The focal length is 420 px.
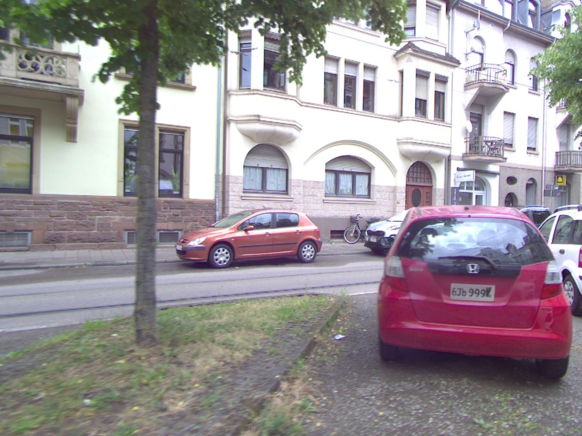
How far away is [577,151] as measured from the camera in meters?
23.8

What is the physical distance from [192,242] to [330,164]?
28.7ft

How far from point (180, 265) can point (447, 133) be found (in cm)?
1511

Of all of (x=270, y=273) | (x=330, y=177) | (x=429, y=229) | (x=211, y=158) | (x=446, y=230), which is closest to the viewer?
(x=446, y=230)

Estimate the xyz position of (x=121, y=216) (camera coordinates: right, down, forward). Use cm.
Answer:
(-542, -4, 1361)

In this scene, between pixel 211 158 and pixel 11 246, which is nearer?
pixel 11 246

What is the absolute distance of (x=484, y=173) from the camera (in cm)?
2165

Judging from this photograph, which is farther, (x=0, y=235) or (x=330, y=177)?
(x=330, y=177)

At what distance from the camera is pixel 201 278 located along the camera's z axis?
27.8 feet

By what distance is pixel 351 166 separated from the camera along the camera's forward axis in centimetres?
1820

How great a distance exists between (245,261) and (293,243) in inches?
58.0

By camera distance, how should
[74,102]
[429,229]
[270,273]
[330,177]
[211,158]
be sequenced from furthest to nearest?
[330,177] → [211,158] → [74,102] → [270,273] → [429,229]

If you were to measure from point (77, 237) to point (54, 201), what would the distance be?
1.21 m

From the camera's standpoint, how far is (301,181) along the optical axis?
16.8 metres

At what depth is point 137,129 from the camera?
11.7 ft

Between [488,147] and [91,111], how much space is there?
61.6ft

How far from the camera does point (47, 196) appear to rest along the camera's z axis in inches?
498

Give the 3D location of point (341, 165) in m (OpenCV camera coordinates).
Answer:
(2.19, -2.19, 17.95)

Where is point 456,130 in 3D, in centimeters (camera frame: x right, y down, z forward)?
(832, -421, 2046)

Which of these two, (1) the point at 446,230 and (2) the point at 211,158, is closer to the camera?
(1) the point at 446,230

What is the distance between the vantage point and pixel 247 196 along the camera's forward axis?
1550 cm

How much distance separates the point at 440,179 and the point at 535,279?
58.7ft

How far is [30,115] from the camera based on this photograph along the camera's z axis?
1259 cm
